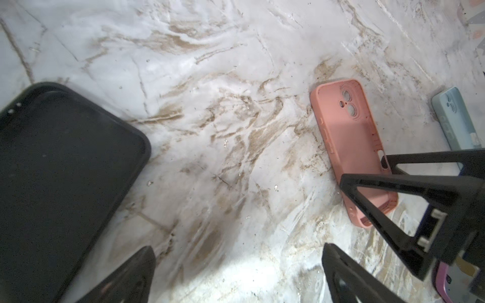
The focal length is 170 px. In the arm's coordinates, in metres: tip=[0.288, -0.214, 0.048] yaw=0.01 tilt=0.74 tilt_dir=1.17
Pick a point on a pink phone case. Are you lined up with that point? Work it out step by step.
Pink phone case: at (339, 100)
Where the gripper would land, going straight down: (219, 240)
Offset right in the image ≈ 0.141 m
Offset up in the image ≈ 0.135 m
Image right, in the arm's axes = (cos(yaw), sin(yaw)) = (cos(0.01), sin(0.01)) = (1.000, 0.010)
Image up, in the arm's axes = (-sin(yaw), cos(yaw)) = (-0.010, 1.000)
Move = offset right × image right + offset up × image up = 0.141 × (1.000, 0.010) + 0.135 × (-0.010, 1.000) = (0.140, 0.136) m
New position = tip + move = (0.288, -0.214) + (0.140, 0.136) = (0.428, -0.078) m
Length of the move = √(0.140² + 0.136²) = 0.195 m
Lined up (within 0.02 m)? 0.195 ≥ 0.02, so no
